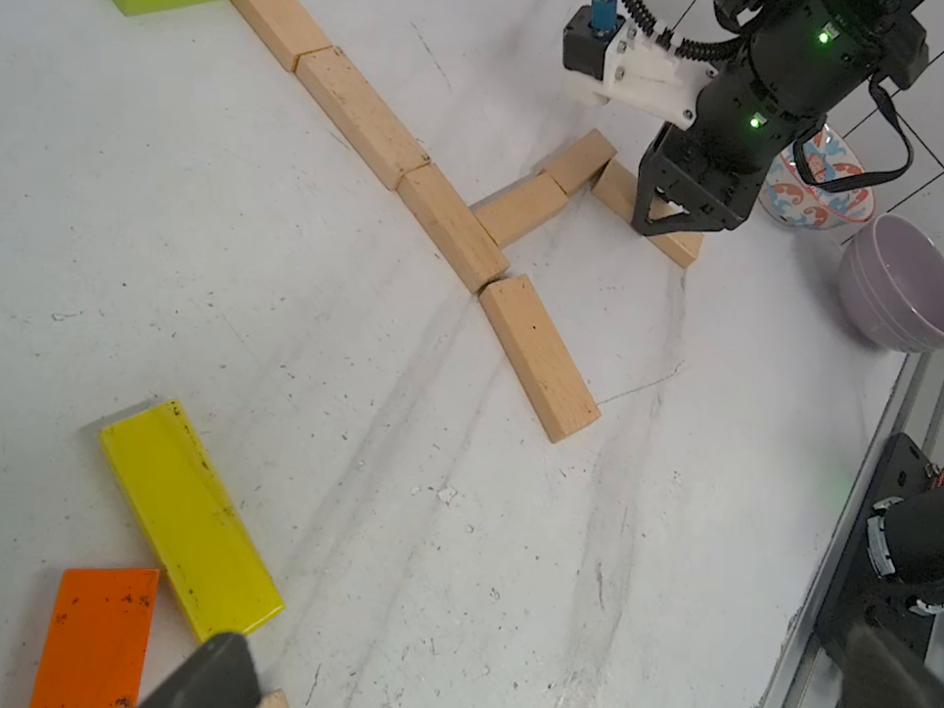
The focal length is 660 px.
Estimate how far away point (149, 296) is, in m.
0.289
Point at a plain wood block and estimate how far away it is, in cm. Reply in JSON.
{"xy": [564, 405], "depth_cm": 36.0}
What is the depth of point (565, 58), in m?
0.405
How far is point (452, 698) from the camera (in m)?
0.273
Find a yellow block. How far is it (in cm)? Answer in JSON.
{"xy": [225, 593], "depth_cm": 24.0}
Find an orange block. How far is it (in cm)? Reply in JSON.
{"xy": [95, 634], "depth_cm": 21.7}
